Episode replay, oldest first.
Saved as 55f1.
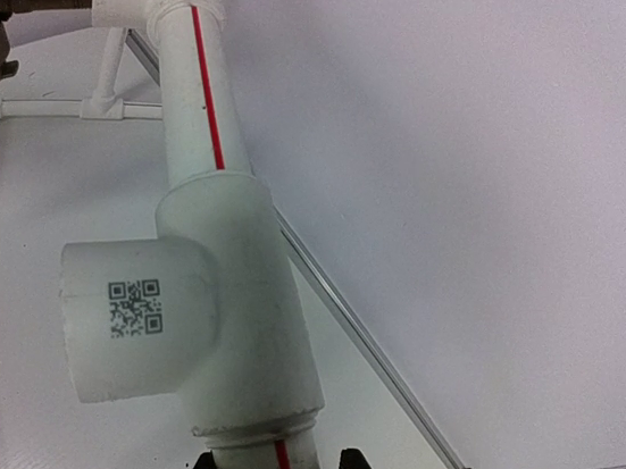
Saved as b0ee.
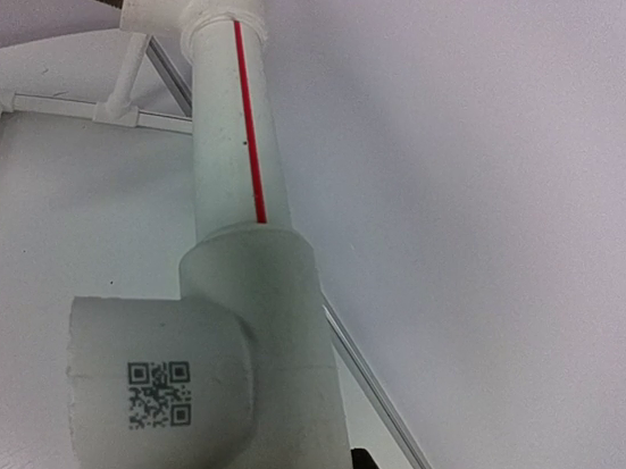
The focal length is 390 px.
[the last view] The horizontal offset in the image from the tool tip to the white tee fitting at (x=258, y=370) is 0.7 centimetres left.
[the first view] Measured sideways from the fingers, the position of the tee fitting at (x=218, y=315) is 1.6 centimetres left.
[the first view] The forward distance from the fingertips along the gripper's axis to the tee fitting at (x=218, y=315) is 0.9 centimetres.
